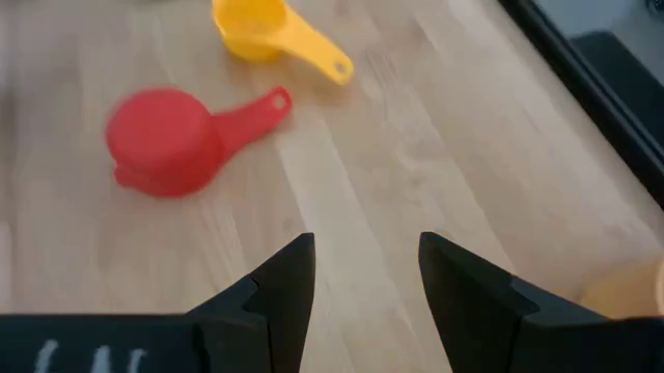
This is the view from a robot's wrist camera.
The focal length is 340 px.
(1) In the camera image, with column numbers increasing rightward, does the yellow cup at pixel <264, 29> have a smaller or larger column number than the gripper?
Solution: smaller
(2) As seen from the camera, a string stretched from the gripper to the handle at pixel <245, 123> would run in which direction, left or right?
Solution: left
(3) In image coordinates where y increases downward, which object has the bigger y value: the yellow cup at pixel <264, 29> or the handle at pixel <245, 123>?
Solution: the handle
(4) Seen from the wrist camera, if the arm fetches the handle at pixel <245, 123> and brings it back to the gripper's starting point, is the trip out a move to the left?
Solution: yes
